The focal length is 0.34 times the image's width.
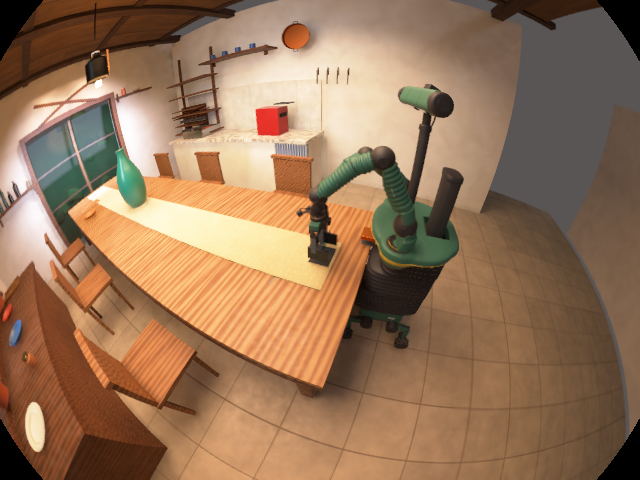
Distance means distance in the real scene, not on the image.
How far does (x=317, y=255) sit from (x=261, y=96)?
323.2 cm

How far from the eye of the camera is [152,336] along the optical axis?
106.6cm

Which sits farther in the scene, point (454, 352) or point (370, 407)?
point (454, 352)

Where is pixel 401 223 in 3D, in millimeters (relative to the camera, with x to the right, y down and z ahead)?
(331, -67, 854)

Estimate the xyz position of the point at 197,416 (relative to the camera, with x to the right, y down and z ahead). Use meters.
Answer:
(-0.893, 1.286, 1.066)

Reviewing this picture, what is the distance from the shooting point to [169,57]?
289.8cm

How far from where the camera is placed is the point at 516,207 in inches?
133.48

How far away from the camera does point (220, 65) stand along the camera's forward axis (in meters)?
2.93

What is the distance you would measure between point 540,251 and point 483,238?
4.359 ft

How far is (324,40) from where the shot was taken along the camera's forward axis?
2.29 m

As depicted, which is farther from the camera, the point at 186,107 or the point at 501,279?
the point at 186,107

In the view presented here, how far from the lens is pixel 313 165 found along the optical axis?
3.23 metres

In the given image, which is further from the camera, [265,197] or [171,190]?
[171,190]

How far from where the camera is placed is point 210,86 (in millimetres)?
3268

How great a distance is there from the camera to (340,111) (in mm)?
2980

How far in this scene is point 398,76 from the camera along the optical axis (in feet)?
7.68

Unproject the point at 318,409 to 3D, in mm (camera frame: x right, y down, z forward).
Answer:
(-10, 1166, 1208)

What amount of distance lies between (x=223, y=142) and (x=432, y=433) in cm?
433.7

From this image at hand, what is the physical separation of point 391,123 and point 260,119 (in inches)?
75.85

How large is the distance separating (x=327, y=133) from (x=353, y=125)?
45.7 centimetres

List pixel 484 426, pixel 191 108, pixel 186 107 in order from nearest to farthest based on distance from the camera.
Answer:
1. pixel 484 426
2. pixel 191 108
3. pixel 186 107

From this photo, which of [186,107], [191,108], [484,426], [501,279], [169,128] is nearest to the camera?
[484,426]

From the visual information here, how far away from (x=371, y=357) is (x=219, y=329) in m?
1.17
